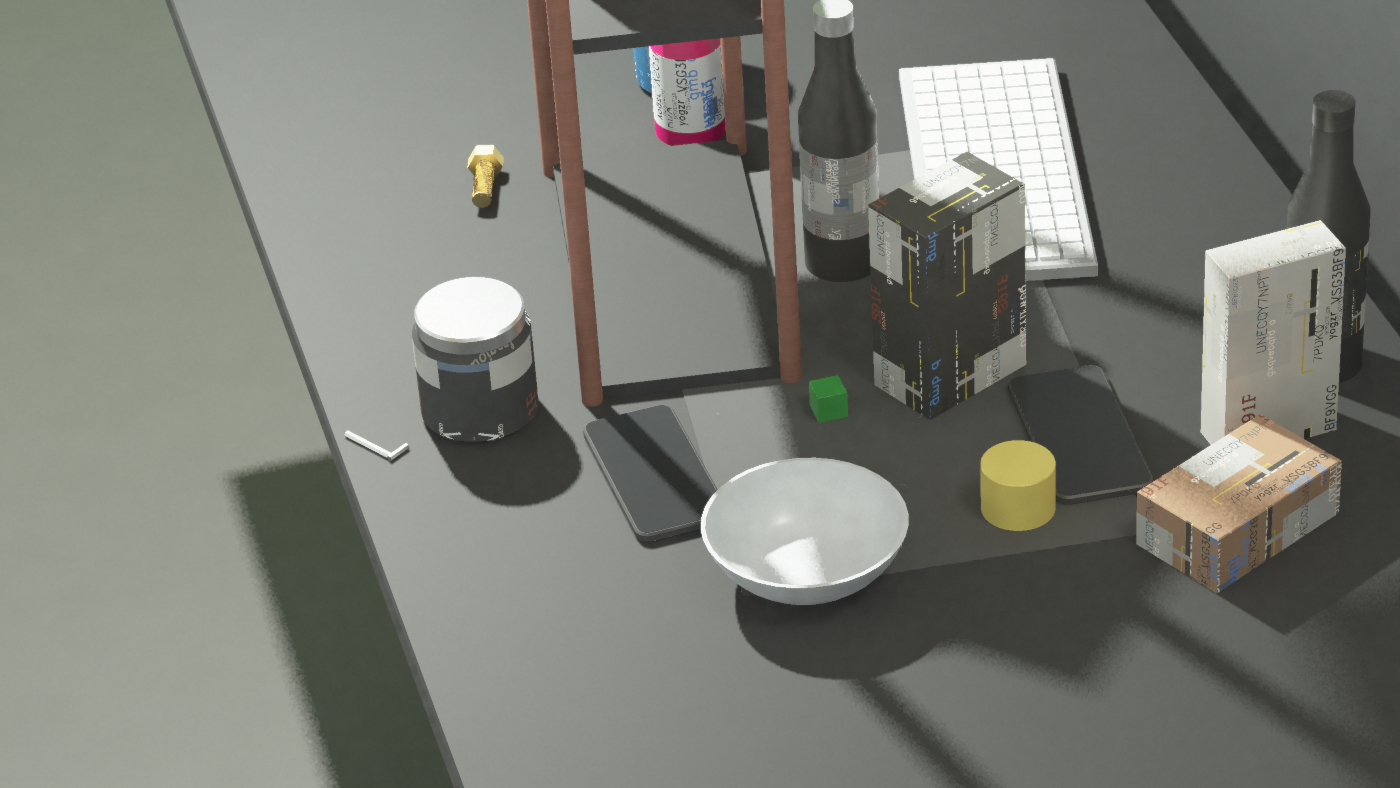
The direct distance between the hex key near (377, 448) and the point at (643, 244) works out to 31 cm.
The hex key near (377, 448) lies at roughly 296 cm from the camera.
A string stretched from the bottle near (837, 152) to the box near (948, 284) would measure 19 cm.
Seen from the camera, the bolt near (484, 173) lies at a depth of 322 cm.
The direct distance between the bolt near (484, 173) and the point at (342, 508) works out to 88 cm.
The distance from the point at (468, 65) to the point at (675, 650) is 80 cm.
